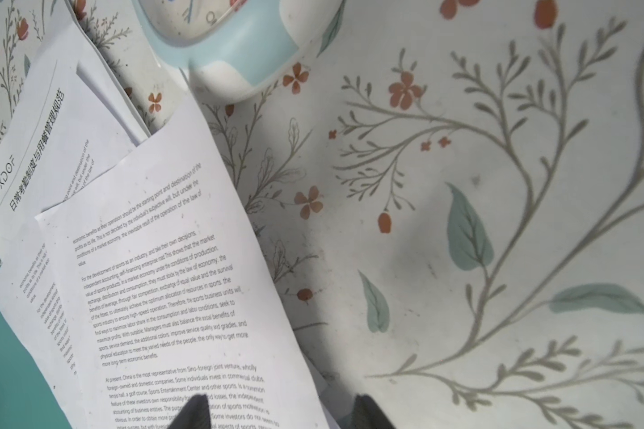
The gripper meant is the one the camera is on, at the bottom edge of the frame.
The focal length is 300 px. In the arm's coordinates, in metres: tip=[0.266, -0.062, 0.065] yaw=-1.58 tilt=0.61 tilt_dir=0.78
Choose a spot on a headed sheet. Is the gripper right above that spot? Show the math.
Headed sheet: at (21, 164)
Spot straight below the gripper: (329, 346)
Offset right in the image ~ -0.267 m
Offset up in the image ~ 0.103 m
Image right, in the arm's axes = (cos(yaw), sin(yaw)) = (cos(-1.58), sin(-1.58)) = (-0.009, -1.000)
Image up, in the arm's axes = (-sin(yaw), cos(yaw)) = (1.000, -0.009)
Move = offset right * image right + offset up * image up = -0.267 * (-0.009, -1.000) + 0.103 * (1.000, -0.009) = (0.105, 0.266) m
Goal = tip + move = (0.266, -0.062) + (0.105, 0.266) = (0.371, 0.204) m
Length of the move = sqrt(0.105**2 + 0.266**2) = 0.286 m
Lined up (within 0.02 m)? 0.286 >= 0.02, so no
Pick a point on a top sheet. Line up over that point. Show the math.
Top sheet: at (183, 303)
Spot straight below the gripper: (329, 346)
Offset right in the image ~ -0.090 m
Offset up in the image ~ 0.011 m
Image right, in the arm's axes = (cos(yaw), sin(yaw)) = (cos(-1.58), sin(-1.58)) = (-0.009, -1.000)
Image up, in the arm's axes = (-sin(yaw), cos(yaw)) = (1.000, -0.009)
Move = offset right * image right + offset up * image up = -0.090 * (-0.009, -1.000) + 0.011 * (1.000, -0.009) = (0.012, 0.090) m
Goal = tip + move = (0.266, -0.062) + (0.012, 0.090) = (0.278, 0.028) m
Length of the move = sqrt(0.012**2 + 0.090**2) = 0.091 m
Lined up before moving (within 0.02 m)? 0.091 >= 0.02, so no
